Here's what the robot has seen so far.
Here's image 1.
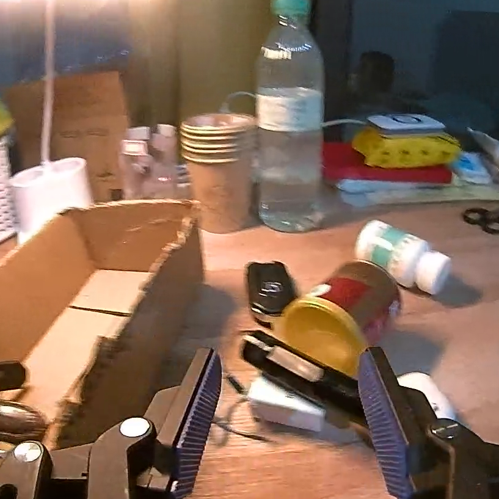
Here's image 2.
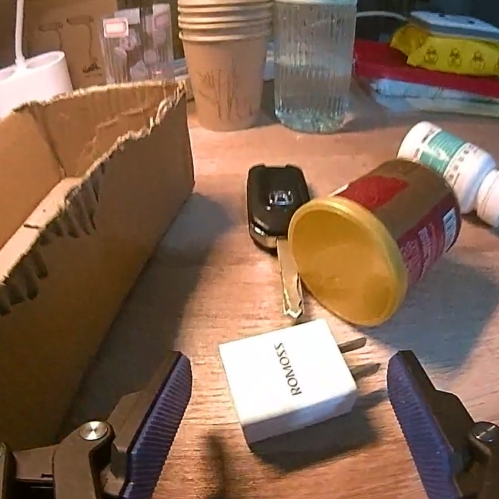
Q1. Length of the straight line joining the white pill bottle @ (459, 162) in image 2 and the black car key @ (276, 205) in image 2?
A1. around 11.0 cm

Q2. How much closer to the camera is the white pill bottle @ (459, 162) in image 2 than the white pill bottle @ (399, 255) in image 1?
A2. 9.2 cm

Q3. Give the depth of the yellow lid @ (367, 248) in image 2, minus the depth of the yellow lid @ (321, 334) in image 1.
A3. -8.5 cm

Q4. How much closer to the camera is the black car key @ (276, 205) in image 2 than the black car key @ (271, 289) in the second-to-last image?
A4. 8.3 cm

